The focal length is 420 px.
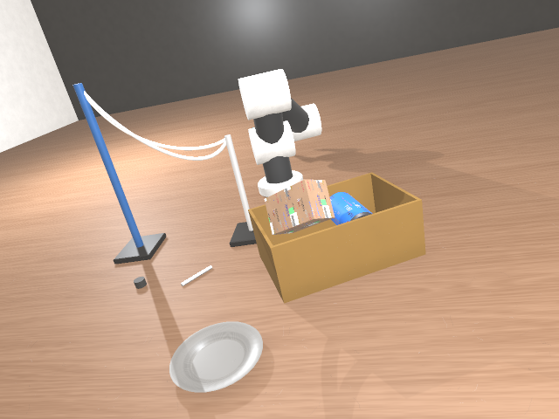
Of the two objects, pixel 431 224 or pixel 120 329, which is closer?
pixel 120 329

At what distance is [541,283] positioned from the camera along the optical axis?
0.686m

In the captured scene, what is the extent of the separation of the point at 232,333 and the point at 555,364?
0.473 metres

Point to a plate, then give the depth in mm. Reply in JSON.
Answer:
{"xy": [216, 356], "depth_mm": 679}

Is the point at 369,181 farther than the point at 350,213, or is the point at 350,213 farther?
the point at 369,181

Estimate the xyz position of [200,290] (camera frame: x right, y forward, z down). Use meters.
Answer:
(-0.167, 0.879, 0.170)

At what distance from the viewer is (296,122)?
4.276 feet

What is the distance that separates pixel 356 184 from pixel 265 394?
1.711ft

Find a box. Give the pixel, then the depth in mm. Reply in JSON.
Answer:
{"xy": [299, 207], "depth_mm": 808}

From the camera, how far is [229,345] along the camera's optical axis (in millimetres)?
698

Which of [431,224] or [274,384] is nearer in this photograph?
[274,384]

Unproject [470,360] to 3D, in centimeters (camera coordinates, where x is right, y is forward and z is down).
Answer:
(26.3, 57.4, 20.9)

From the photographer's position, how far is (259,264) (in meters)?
0.927

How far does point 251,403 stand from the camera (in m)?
0.584

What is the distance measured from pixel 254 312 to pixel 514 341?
0.419 meters

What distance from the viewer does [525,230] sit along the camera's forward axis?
836 millimetres

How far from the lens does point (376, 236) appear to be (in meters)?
0.783

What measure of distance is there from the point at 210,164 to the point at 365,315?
1.195 metres

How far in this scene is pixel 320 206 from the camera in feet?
2.637
